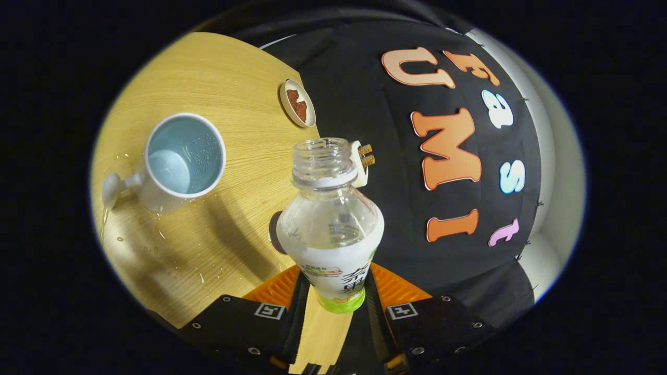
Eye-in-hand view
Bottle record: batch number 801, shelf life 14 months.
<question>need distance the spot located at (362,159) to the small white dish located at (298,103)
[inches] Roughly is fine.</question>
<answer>Approximately 14 inches</answer>
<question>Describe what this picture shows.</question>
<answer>A fisheye view shows a gripper with orange fingers holding a clear plastic bottle near a wooden table with a light blue mug and a small dish, beside a black cloth with colourful letters reading "Fast UMI".</answer>
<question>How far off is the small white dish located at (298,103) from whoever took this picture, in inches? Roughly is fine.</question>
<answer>Approximately 21 inches</answer>
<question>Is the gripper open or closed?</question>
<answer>Closed around a bottle</answer>
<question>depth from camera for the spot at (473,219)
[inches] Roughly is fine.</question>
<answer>Approximately 24 inches</answer>
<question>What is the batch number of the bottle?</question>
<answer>The bottle's batch number is 801.</answer>
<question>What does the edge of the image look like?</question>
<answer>The edges are black because the wide fisheye view forms a rounded shape in the frame.</answer>
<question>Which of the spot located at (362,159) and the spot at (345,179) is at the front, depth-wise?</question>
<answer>The spot at (345,179)</answer>
